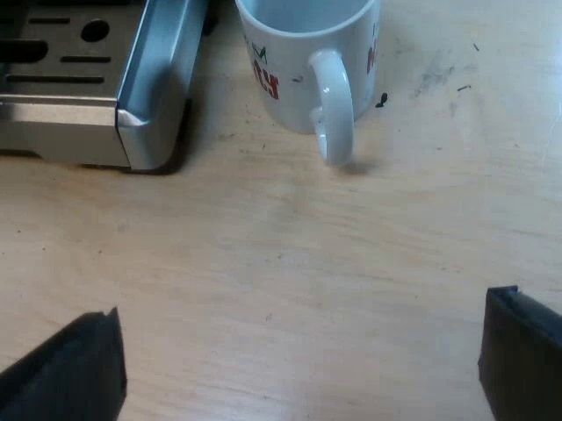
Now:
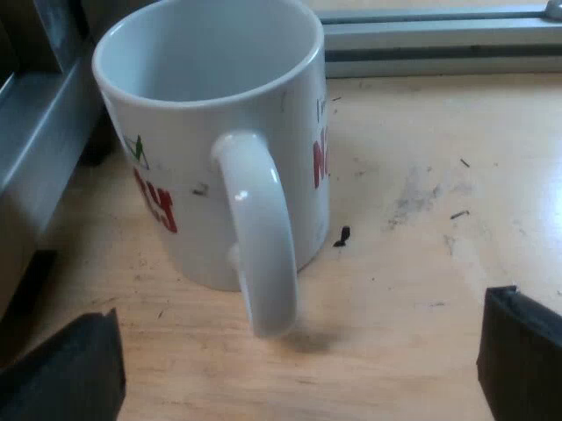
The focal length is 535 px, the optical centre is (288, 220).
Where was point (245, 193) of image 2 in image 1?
[328, 89]
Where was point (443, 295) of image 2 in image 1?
[441, 144]
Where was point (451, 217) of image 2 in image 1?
[458, 90]
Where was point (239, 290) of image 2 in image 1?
[313, 134]
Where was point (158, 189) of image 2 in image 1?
[270, 75]
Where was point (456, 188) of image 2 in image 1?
[466, 66]
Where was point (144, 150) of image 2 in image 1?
[266, 54]
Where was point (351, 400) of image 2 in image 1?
[377, 202]
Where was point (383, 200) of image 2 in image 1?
[413, 73]
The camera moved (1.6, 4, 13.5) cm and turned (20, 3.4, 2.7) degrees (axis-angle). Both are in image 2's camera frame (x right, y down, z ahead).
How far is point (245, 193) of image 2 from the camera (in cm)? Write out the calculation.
Match in image 1: (328, 89)
Lens distortion: small
Corrected for the turn = (328, 89) rotated by (-20, -3.4, -2.7) degrees = (294, 278)
Disparity in y = 278 - 193 = 85 px
Pixels from centre = 278 - 220 = 58 px
Depth = (focal length · move down - pixels from centre · move ahead) / disparity = (535 · 4 - 58 · 13.5) / 85 = (2140 - 783) / 85 = 1357 / 85 = 16.0 cm
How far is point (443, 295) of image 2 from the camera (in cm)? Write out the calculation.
Match in image 1: (441, 144)
Lens distortion: small
Corrected for the turn = (441, 144) rotated by (-20, -3.4, -2.7) degrees = (409, 326)
Disparity in x = 409 - 443 = -34 px
Pixels from centre = 409 - 288 = 121 px
Depth = (focal length · move right - pixels from centre · move ahead) / disparity = (535 · 1.6 - 121 · 13.5) / (-34) = (856 - 1633.5) / (-34) = -777.5 / (-34) = 22.9 cm
